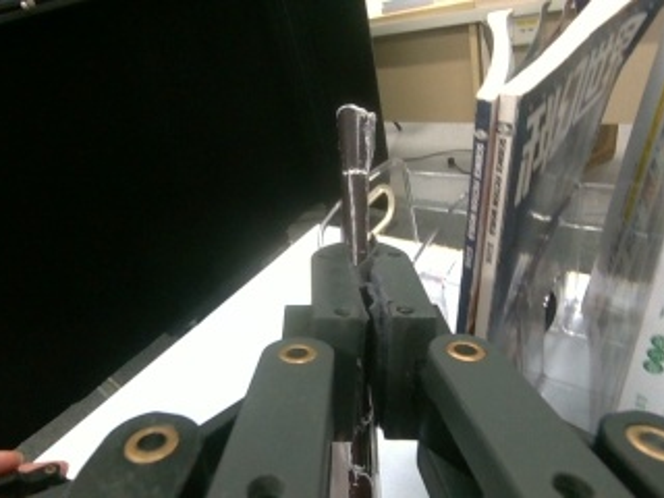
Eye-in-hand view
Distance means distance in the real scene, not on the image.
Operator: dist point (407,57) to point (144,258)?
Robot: That's roughly 118.3 cm.
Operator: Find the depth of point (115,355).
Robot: Approximately 127.0 cm.
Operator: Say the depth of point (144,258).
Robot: About 125.6 cm.
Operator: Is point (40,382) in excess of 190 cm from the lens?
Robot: no
